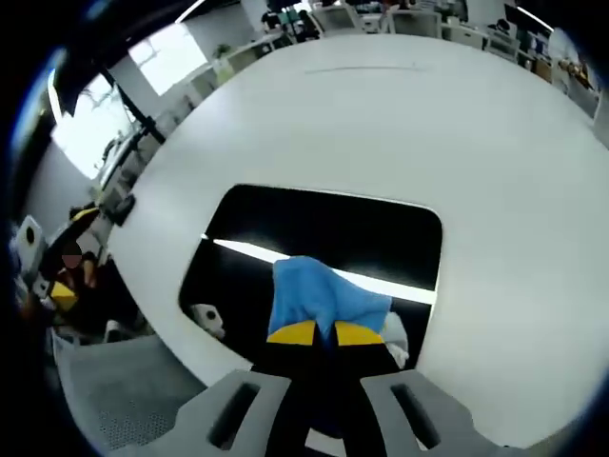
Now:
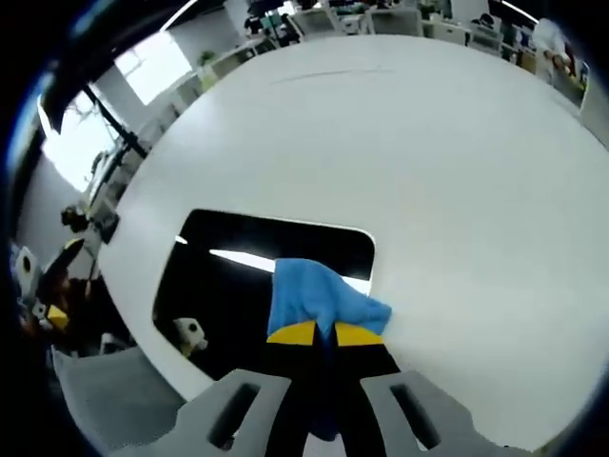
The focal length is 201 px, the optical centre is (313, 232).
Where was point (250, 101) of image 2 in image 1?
[277, 89]
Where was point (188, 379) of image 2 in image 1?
[213, 366]
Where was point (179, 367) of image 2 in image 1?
[203, 354]
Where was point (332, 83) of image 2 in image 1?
[360, 77]
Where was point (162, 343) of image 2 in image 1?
[183, 328]
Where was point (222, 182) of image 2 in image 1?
[257, 160]
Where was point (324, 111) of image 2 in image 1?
[358, 101]
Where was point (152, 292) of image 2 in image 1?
[173, 273]
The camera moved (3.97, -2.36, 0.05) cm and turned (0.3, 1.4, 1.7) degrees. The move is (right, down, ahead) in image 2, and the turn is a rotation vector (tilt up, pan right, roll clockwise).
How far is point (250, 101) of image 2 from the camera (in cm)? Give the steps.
Same point in image 1: (277, 89)
Lens distortion: too large to triangulate
Depth by eye ≈ 35.9 cm
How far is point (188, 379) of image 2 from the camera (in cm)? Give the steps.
Same point in image 1: (213, 366)
Lens distortion: too large to triangulate
Depth by eye ≈ 13.3 cm
